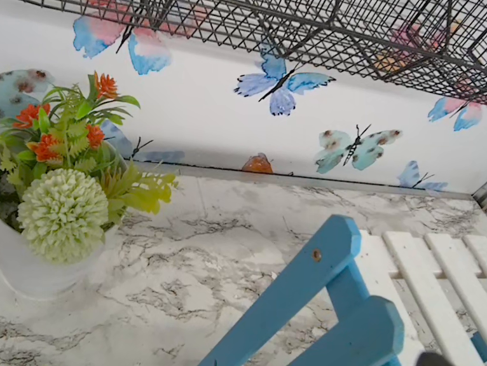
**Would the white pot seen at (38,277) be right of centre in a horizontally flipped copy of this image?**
yes

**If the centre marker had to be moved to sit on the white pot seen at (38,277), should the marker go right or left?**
left

